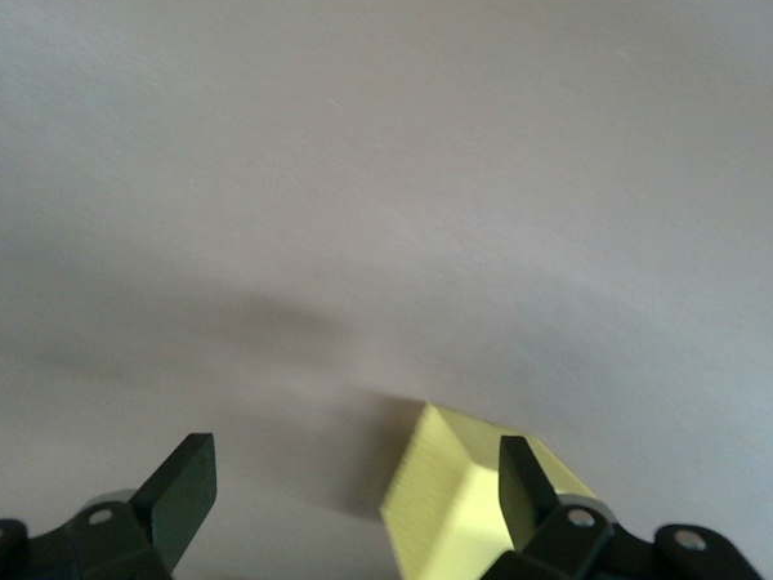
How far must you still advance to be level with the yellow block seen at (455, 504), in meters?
That'd be 0.022 meters.
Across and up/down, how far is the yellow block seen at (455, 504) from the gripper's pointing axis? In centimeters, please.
Move 3.6 centimeters to the right and 2.6 centimeters down.
